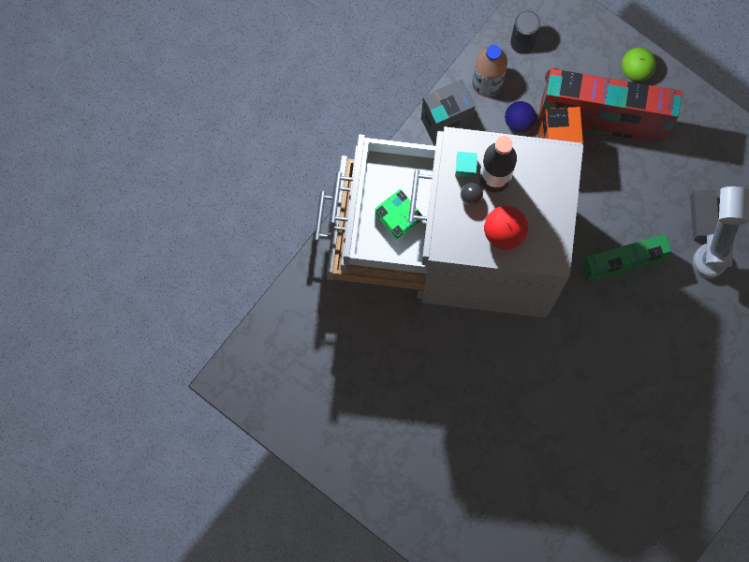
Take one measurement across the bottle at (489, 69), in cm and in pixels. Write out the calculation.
Real size ≈ 6.4 cm
Edges: (475, 67), (505, 73)
Apparent size = √((505 − 475)² + (73 − 67)²) = 31 px
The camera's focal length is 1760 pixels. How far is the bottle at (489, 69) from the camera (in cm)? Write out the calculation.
Depth = focal length × real size ÷ apparent size = 1760 × 6.4 ÷ 31 = 363.4 cm
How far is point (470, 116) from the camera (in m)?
3.69
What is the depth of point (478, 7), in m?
4.80
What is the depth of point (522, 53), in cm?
381.1
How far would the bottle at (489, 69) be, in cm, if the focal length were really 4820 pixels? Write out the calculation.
Depth = focal length × real size ÷ apparent size = 4820 × 6.4 ÷ 31 = 995.1 cm
